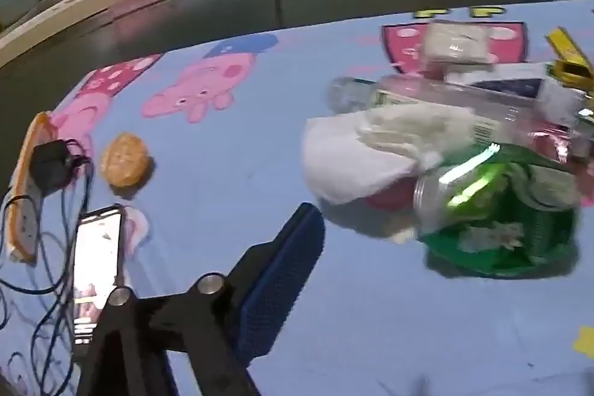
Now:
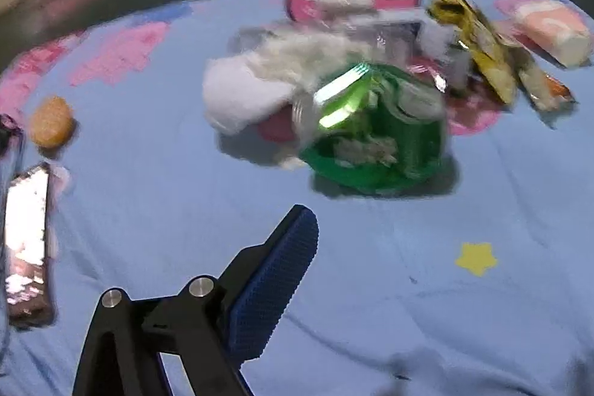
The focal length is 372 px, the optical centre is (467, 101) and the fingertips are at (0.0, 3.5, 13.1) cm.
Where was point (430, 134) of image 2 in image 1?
[563, 223]
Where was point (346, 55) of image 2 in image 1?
[472, 132]
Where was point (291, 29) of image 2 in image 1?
[404, 91]
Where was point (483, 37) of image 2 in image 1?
out of view
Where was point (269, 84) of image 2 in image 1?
[382, 157]
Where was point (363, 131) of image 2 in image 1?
[490, 217]
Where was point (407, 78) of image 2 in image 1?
[540, 163]
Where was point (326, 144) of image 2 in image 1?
[451, 231]
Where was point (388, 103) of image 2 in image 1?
[519, 189]
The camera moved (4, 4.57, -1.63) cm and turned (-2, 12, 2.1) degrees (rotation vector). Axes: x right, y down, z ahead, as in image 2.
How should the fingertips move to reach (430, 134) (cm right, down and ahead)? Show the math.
In image 1: (563, 223)
Lens distortion: too large to triangulate
Depth by eye ≈ 25.0 cm
Right of the camera = (x - centre x) × depth / focal length = (430 - 467) × 25.0 / 372 = -2.5 cm
Down from the camera = (y - centre y) × depth / focal length = (134 - 101) × 25.0 / 372 = 2.2 cm
Offset = (right, down, depth) - fingertips = (-2.5, 2.2, 25.0) - (0.0, 3.5, 13.1) = (-2.5, -1.3, 11.9) cm
Between the fingers? no
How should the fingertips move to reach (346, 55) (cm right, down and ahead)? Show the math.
In image 1: (472, 132)
Lens distortion: small
Corrected for the turn = (472, 132) rotated by (2, -12, -2.1) degrees = (394, 121)
Disparity in y = 121 - 55 = 66 px
Pixels from centre = 121 - 101 = 20 px
Depth = (focal length × move down - pixels from centre × move ahead) / disparity = (372 × 4.57 - 20 × (-1.63)) / 66 = (1700.04 - (-32.6)) / 66 = 1732.64 / 66 = 26.3 cm
Right of the camera ≈ -8.9 cm
Down from the camera ≈ -3.4 cm
Offset = (right, down, depth) - fingertips = (-8.9, -3.4, 26.3) - (0.0, 3.5, 13.1) = (-8.9, -6.9, 13.2) cm
Between the fingers? no
